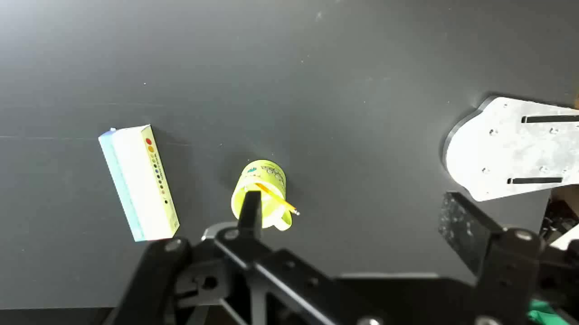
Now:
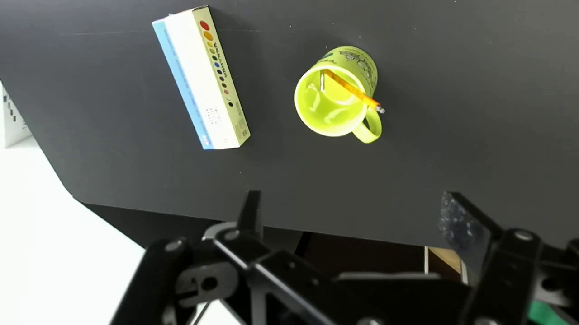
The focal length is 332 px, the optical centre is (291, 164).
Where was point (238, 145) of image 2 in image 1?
[171, 236]
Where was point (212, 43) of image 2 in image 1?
[153, 154]
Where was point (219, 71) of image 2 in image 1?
[158, 176]
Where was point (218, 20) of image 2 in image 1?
[158, 137]
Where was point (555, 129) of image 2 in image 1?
[395, 213]
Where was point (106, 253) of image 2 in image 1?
out of view
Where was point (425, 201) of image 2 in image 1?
[322, 268]
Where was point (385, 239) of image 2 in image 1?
hidden
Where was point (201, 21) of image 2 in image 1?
[146, 139]
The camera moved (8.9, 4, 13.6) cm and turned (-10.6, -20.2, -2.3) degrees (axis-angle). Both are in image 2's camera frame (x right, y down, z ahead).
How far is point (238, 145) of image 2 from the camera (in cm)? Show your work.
In image 1: (171, 236)
Lens distortion: small
Corrected for the turn = (171, 236) rotated by (10.6, 20.2, 2.3) degrees = (293, 168)
Disparity in x = 293 - 238 = 55 px
Pixels from centre = 293 - 291 = 2 px
Depth = (focal length * move right - pixels from centre * move ahead) / disparity = (332 * 8.9 - 2 * 13.6) / 55 = (2954.8 - 27.2) / 55 = 2927.6 / 55 = 53.2 cm
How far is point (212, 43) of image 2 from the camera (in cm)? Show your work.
In image 1: (153, 154)
Lens distortion: small
Corrected for the turn = (153, 154) rotated by (10.6, 20.2, 2.3) degrees = (278, 91)
Disparity in x = 278 - 212 = 66 px
Pixels from centre = 278 - 291 = -13 px
Depth = (focal length * move right - pixels from centre * move ahead) / disparity = (332 * 8.9 - (-13) * 13.6) / 66 = (2954.8 - (-176.8)) / 66 = 3131.6 / 66 = 47.4 cm
